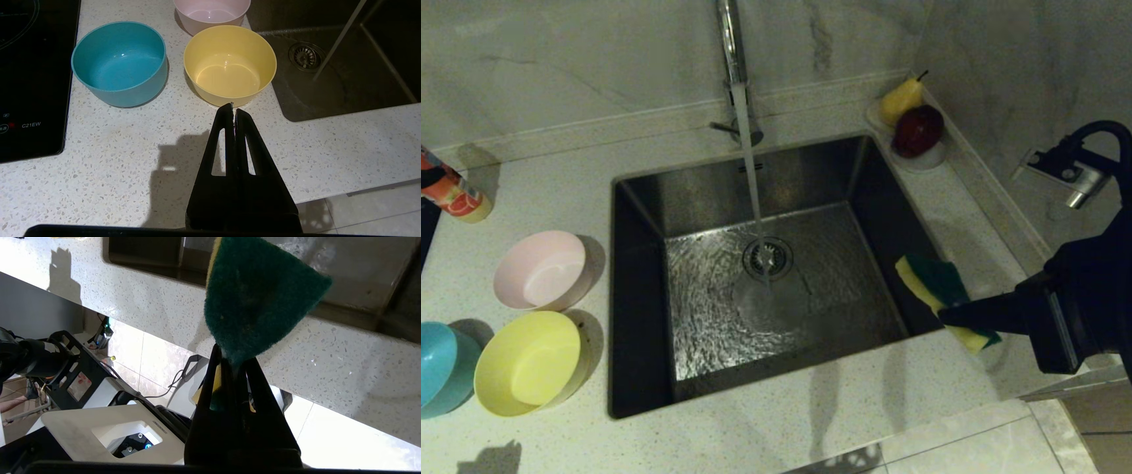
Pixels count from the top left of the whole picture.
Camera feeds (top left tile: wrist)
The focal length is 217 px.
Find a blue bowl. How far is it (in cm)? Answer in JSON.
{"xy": [120, 63], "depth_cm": 32.7}
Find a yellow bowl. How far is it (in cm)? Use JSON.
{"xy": [230, 63], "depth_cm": 33.8}
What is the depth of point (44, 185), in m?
0.255
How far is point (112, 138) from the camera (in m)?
0.285
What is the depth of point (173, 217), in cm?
24.6
